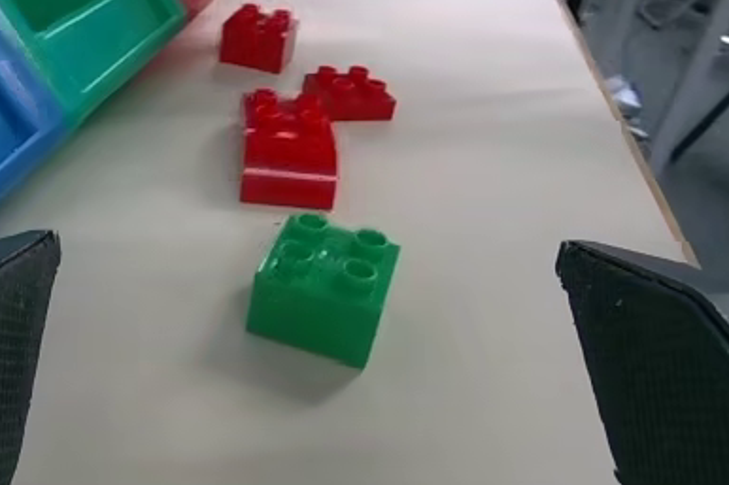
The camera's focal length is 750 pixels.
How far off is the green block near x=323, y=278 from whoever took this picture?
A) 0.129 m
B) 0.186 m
B
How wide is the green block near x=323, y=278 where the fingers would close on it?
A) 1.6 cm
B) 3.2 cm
B
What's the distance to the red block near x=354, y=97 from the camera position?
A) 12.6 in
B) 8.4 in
A
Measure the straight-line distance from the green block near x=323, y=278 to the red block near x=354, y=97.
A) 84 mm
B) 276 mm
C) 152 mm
C
